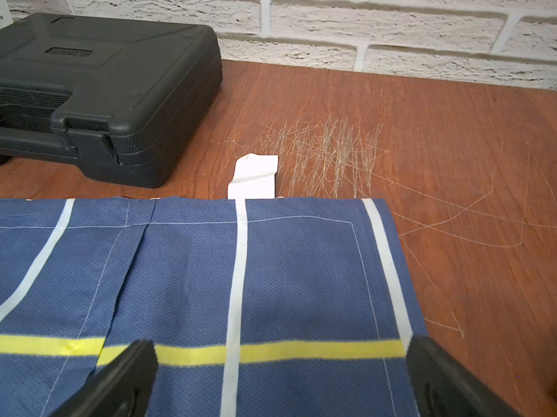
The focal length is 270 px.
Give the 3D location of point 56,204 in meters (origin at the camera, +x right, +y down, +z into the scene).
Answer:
(-0.178, -0.003, 0.221)

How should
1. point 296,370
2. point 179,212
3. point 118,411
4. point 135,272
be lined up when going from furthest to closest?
point 179,212, point 135,272, point 296,370, point 118,411

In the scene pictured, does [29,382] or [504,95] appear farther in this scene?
[504,95]

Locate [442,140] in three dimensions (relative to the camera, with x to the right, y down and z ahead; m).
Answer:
(0.169, -0.066, 0.269)

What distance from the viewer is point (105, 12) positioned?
0.417 metres

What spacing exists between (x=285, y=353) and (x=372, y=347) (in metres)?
0.050

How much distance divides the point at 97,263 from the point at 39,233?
59 mm

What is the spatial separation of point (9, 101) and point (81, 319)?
19.7 centimetres

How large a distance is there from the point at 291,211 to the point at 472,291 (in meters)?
0.134

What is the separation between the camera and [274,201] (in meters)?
0.219

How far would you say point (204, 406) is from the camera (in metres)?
0.141

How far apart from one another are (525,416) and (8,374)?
275 mm

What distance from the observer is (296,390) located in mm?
143

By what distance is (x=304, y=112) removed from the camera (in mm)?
298

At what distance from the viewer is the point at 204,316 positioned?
16.7cm

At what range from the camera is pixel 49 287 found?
0.179 m

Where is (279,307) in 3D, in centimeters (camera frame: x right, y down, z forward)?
(0.1, 5.8, 16.9)

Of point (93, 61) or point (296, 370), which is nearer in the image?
point (296, 370)

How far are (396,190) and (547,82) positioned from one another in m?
0.336

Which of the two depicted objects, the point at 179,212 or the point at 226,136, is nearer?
the point at 179,212

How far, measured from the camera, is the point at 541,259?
0.188m

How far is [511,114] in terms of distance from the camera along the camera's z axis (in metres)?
0.300

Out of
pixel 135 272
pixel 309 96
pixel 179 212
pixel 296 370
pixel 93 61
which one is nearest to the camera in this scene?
pixel 296 370
